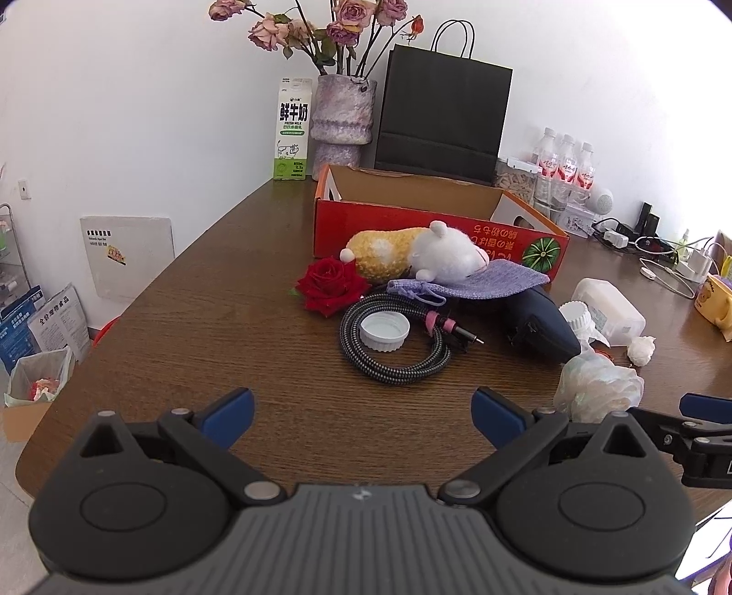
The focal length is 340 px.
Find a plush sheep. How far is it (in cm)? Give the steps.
Pixel: (412, 254)
Edge pixels: (340, 253), (484, 251)
Size in the image = sqrt((484 - 340)**2 + (253 - 251)**2) = 144 px
Real size ~ 13.3 cm
Depth = focal length * real size / size in the image = 340 * 13.3 / 144 = 31.4 cm
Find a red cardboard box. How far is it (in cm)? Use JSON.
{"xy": [411, 216], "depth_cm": 35.9}
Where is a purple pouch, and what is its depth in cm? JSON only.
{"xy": [471, 284], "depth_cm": 28.8}
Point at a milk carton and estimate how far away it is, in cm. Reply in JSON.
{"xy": [293, 131], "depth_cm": 65.9}
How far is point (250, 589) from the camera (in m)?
0.034
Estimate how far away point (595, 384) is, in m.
0.191
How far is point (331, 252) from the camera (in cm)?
38.5
